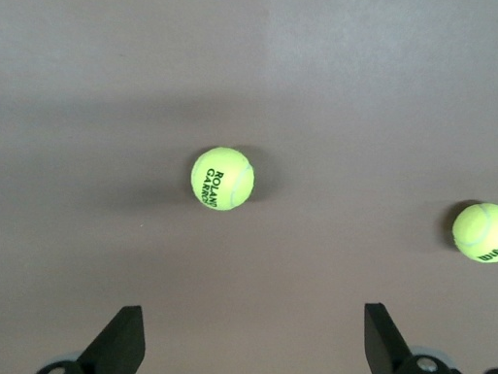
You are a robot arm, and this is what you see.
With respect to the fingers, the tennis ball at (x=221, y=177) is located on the left.
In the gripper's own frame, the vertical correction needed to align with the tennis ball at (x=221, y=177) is 31 mm up.
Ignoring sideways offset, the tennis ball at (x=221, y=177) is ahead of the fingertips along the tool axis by 227 mm.
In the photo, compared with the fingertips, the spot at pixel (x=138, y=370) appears lower.
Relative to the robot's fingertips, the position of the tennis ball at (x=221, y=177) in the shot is higher.
